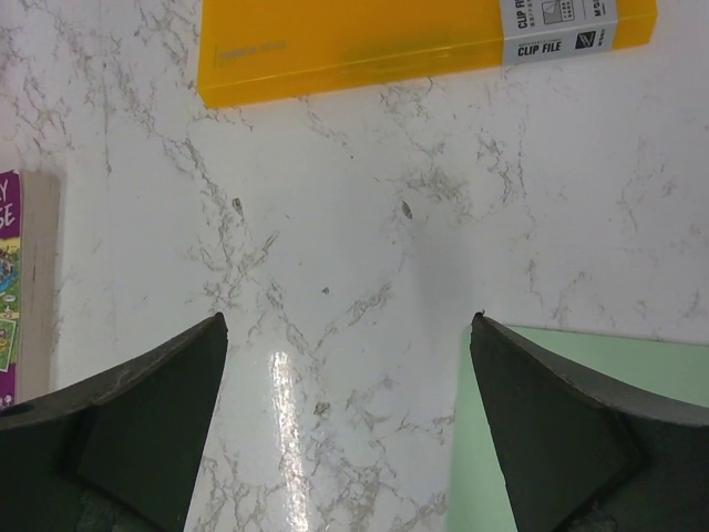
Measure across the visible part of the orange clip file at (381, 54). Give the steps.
Real span ≈ 28.1 cm
Edge pixels: (199, 54), (589, 54)
Span in pixels = 589 − 199 = 390 px
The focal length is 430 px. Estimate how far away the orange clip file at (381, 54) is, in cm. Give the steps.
Distance from the camera = focal length × real span ÷ span in pixels = 430 × 28.1 ÷ 390 = 31.0 cm
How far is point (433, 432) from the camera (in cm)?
28.5
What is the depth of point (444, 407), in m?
0.286
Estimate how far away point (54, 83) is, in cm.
37.6
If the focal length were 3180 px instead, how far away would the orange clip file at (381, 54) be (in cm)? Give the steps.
Distance from the camera = focal length × real span ÷ span in pixels = 3180 × 28.1 ÷ 390 = 229.1 cm
